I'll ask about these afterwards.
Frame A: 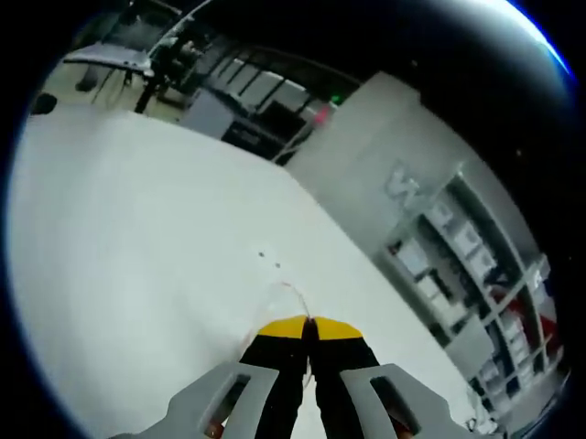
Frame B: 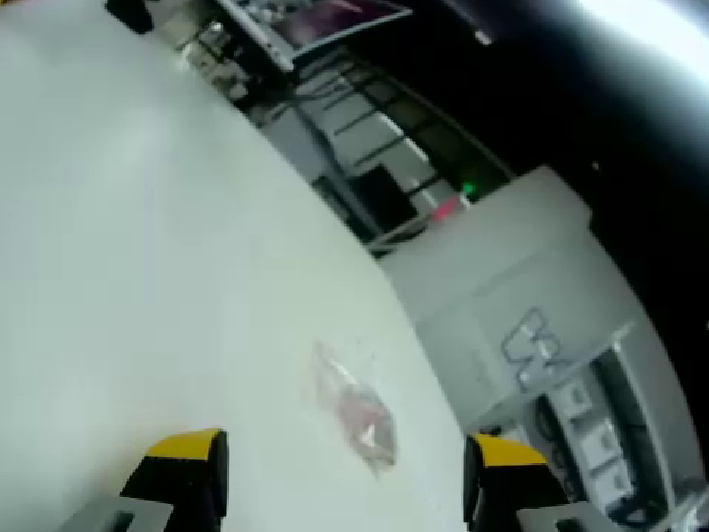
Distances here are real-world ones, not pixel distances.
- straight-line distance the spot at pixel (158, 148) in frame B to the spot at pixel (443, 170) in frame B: 3974 millimetres
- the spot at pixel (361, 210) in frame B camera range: 2562 millimetres
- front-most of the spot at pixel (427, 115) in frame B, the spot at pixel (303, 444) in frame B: the spot at pixel (303, 444) in frame B
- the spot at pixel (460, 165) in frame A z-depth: 1434 millimetres
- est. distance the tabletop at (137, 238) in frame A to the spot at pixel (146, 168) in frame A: 160 millimetres
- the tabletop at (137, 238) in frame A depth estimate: 162 millimetres
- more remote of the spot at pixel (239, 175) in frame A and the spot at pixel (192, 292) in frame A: the spot at pixel (239, 175) in frame A
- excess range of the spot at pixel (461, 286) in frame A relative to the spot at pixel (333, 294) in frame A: 1566 millimetres
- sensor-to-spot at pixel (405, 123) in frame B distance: 4266 millimetres
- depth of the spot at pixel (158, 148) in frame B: 220 millimetres
